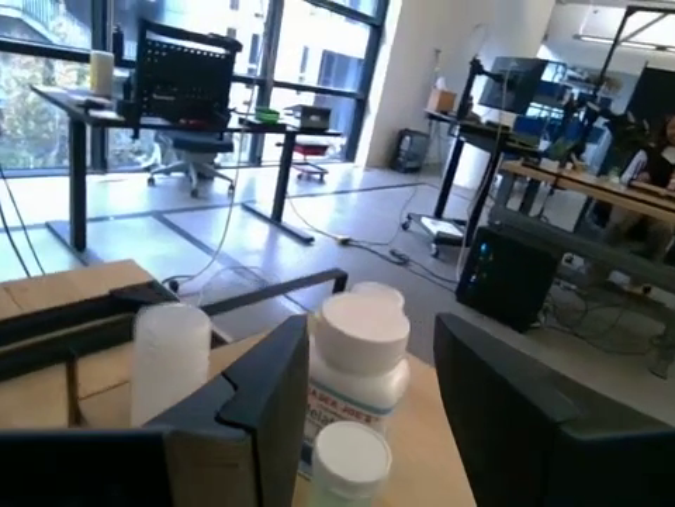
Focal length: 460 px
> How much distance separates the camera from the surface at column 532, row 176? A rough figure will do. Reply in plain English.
That's 9 ft.
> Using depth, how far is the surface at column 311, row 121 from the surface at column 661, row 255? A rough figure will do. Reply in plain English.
approx 7 ft
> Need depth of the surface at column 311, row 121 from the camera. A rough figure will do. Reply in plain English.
The surface at column 311, row 121 sits about 9 ft away.
